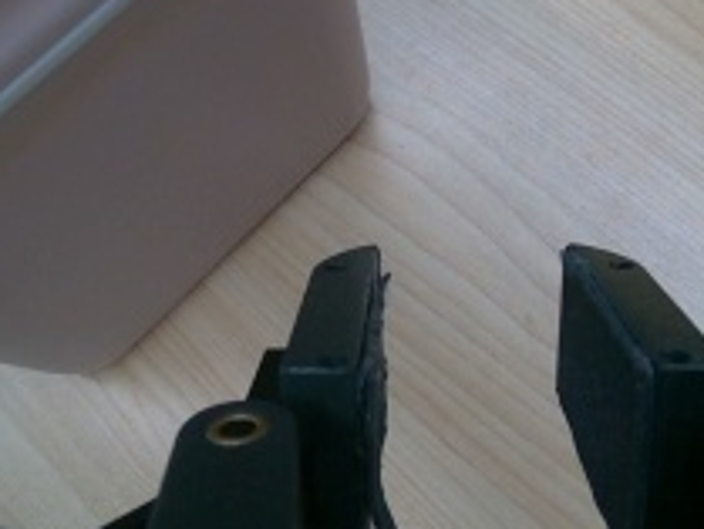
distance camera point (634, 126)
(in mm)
251 mm.
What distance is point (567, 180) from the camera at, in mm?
248 mm.
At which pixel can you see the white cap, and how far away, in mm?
I don't see a white cap.
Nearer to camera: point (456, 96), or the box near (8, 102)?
The box near (8, 102).
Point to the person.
No person in view, so I can't say.
